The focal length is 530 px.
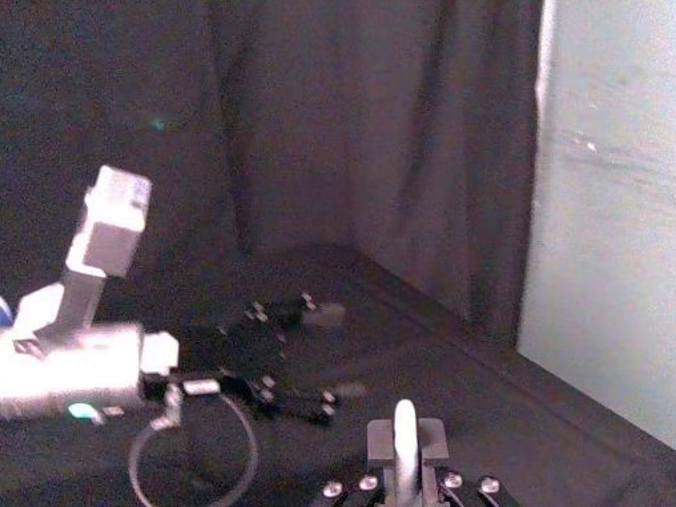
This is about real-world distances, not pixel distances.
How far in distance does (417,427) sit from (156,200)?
2.252 ft

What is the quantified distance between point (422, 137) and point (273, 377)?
0.575 meters

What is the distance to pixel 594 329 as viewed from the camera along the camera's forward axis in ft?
2.730

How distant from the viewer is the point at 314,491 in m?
0.420

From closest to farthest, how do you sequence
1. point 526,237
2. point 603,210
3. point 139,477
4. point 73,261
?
1. point 73,261
2. point 139,477
3. point 603,210
4. point 526,237

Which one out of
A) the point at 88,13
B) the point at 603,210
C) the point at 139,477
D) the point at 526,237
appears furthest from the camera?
the point at 526,237

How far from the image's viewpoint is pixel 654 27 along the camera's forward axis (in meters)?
0.650

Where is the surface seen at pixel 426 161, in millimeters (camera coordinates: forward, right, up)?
(859, 147, 153)

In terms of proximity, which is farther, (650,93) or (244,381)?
(650,93)

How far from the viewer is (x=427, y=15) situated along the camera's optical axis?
0.765 meters

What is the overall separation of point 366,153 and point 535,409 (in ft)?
1.614

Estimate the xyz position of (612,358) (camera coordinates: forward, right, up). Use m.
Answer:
(0.814, 0.439, -0.168)

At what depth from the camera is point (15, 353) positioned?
331 mm

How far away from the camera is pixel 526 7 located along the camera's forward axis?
758 mm

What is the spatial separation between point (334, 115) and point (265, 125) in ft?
0.355

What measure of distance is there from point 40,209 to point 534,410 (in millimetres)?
658

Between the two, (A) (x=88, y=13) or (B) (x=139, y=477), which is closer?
(B) (x=139, y=477)

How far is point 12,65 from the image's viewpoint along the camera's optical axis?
0.643 meters

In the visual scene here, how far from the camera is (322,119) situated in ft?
2.650

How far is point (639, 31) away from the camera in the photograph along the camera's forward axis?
0.668 meters

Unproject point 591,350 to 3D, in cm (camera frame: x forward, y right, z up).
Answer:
(84.6, 42.0, -16.1)

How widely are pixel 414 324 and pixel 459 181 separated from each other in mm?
331

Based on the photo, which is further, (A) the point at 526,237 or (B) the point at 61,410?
(A) the point at 526,237
